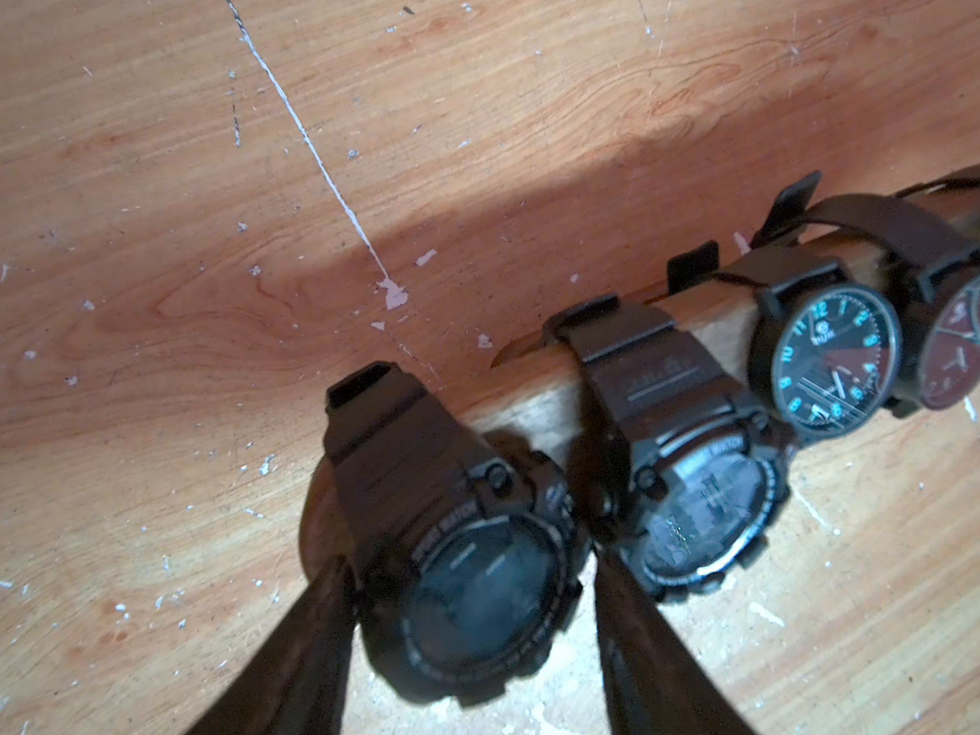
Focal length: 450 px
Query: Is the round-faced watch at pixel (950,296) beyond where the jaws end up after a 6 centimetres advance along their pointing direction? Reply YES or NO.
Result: NO
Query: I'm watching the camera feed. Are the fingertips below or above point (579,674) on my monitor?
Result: The fingertips appear above point (579,674) in the photo.
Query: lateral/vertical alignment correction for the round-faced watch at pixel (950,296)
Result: Move the gripper 12.6 centimetres to the right and 4.2 centimetres up.
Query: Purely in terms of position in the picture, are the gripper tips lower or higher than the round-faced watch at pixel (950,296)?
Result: The gripper tips are lower in the picture.
